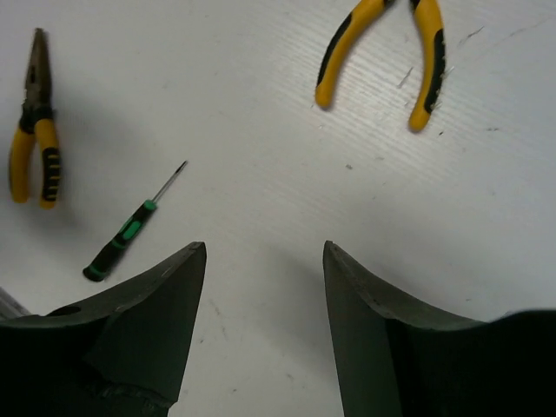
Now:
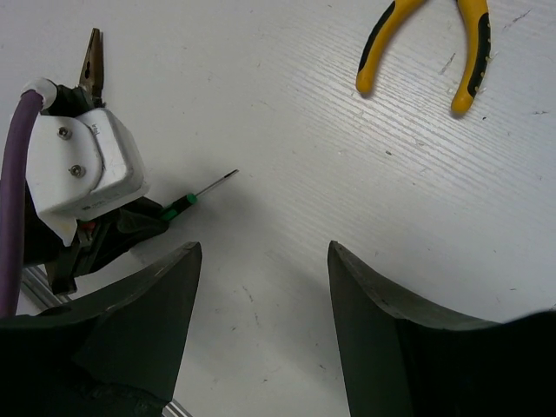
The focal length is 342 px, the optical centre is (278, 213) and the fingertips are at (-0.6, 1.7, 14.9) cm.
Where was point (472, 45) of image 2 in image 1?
[428, 62]
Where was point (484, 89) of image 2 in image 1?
[440, 105]
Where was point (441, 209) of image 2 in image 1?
[401, 223]
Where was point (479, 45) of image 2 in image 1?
[434, 63]
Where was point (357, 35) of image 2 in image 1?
[315, 44]
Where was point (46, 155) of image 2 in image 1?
out of view
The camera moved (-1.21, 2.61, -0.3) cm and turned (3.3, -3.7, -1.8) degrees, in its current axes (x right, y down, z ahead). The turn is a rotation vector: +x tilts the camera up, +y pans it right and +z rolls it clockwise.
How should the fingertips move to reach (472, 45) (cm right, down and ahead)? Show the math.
Match in image 1: (428, 62)
Lens distortion: small
Corrected for the turn = (428, 62) rotated by (-3.3, 3.7, 1.8) degrees = (456, 86)
Parallax in y = 86 - 45 = 41 px
Pixels from centre = 86 - 213 = -127 px
Depth = (focal length × move down - pixels from centre × move ahead) / parallax = (342 × 2.61 - (-127) × (-0.3)) / 41 = (892.62 - 38.1) / 41 = 854.52 / 41 = 20.8 cm
Right of the camera ≈ 12.0 cm
Down from the camera ≈ -10.4 cm
From the fingertips = (right, down, depth) - fingertips = (12.0, -10.4, 20.8) - (-0.6, 1.7, 14.9) = (12.6, -12.1, 5.9) cm
Is that point where the fingertips would close? no
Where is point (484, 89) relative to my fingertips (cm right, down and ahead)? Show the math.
Match in image 1: (440, 105)
Lens distortion: small
Corrected for the turn = (440, 105) rotated by (-3.3, 3.7, 1.8) degrees = (468, 129)
Parallax in y = 129 - 89 = 40 px
Pixels from centre = 129 - 213 = -84 px
Depth = (focal length × move down - pixels from centre × move ahead) / parallax = (342 × 2.61 - (-84) × (-0.3)) / 40 = (892.62 - 25.2) / 40 = 867.42 / 40 = 21.7 cm
Right of the camera ≈ 13.3 cm
Down from the camera ≈ -8.0 cm
From the fingertips = (right, down, depth) - fingertips = (13.3, -8.0, 21.7) - (-0.6, 1.7, 14.9) = (13.9, -9.7, 6.8) cm
Is that point where the fingertips would close? no
